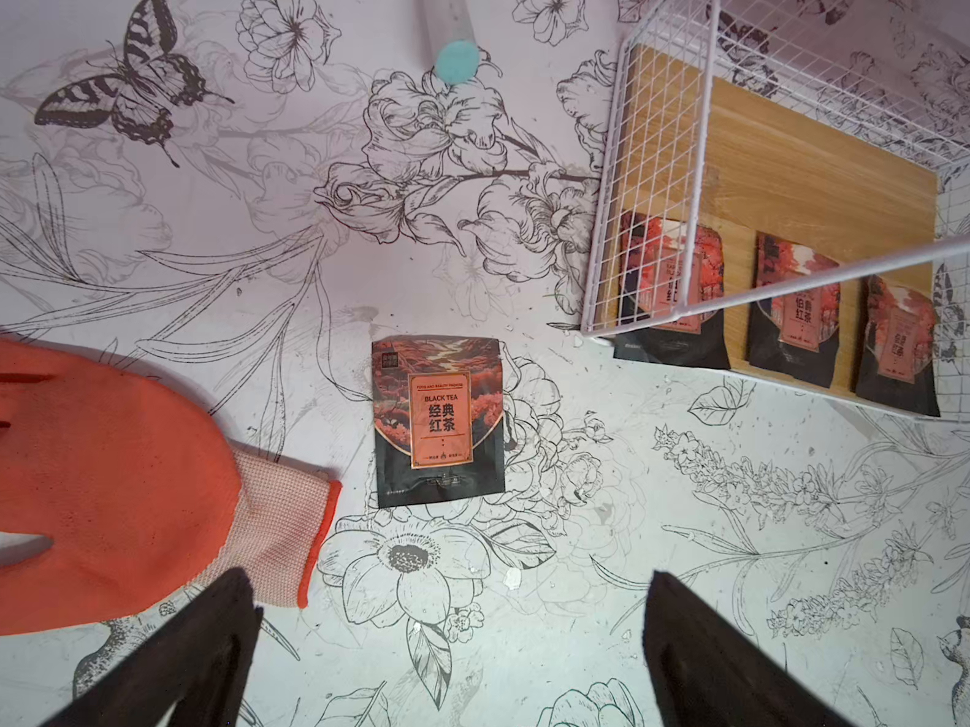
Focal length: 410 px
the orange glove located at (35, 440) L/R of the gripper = left
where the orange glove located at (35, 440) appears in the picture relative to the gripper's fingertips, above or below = above
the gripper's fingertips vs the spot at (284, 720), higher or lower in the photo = higher
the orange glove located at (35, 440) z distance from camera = 0.186 meters
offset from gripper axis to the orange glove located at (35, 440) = left 0.188 meters, then down 0.026 meters
